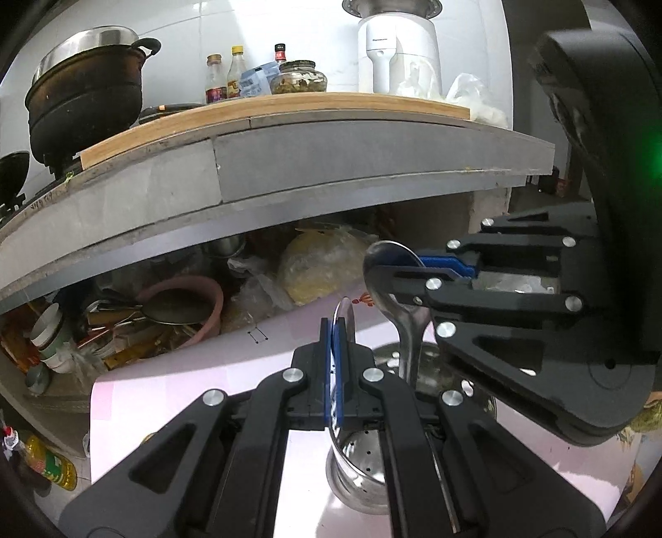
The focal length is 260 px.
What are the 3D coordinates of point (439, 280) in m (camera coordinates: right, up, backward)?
(0.047, -0.008, -0.106)

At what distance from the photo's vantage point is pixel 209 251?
0.66 meters

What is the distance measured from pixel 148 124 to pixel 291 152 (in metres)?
0.13

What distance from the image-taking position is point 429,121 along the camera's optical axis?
0.23 metres

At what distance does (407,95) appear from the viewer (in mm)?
371

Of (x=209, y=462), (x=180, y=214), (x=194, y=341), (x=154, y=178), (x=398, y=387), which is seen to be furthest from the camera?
(x=194, y=341)

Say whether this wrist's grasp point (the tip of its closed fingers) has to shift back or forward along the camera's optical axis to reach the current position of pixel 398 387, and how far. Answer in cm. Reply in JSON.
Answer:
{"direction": "back", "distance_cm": 5.9}

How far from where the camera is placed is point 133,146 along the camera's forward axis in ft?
0.48

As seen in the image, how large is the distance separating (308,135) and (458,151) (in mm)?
182

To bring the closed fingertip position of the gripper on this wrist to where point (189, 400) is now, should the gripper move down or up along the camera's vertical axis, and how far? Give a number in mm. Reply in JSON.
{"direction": "down", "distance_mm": 146}

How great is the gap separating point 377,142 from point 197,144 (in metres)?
0.16

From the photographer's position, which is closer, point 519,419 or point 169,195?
point 169,195

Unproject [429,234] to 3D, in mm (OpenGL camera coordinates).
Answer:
(211, 63, -523)

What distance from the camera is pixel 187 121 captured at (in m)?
0.16

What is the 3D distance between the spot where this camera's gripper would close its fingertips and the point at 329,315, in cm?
27.2

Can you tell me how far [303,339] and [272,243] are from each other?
0.29 metres

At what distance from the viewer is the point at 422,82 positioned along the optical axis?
0.35m

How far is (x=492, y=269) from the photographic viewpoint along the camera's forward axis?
116mm

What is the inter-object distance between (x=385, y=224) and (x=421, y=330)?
57.0 cm

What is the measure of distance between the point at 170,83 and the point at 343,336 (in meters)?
0.80

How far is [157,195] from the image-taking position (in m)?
0.17

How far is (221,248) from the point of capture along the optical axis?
0.65 metres

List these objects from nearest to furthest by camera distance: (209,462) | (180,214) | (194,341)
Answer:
1. (209,462)
2. (180,214)
3. (194,341)

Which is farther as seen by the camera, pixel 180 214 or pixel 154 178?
pixel 180 214

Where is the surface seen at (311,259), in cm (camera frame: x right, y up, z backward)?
(-3.5, 0.6, -41.6)

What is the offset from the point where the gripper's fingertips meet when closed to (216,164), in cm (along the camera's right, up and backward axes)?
(-9.3, 11.4, -4.8)

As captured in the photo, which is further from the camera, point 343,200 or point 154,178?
point 343,200
